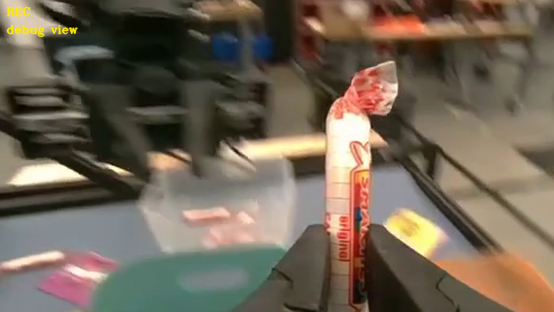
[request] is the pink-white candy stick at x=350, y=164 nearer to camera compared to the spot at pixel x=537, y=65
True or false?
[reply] True
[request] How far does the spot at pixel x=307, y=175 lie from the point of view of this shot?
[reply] About 68.9 cm
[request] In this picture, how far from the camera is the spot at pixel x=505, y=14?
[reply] About 330.7 cm
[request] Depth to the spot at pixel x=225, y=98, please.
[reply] About 29.7 cm
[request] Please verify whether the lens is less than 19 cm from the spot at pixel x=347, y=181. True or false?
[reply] True
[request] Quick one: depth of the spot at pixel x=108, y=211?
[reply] About 62.6 cm
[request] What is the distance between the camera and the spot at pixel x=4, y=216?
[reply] About 63.1 cm
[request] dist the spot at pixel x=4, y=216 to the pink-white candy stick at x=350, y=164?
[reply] About 70.1 cm
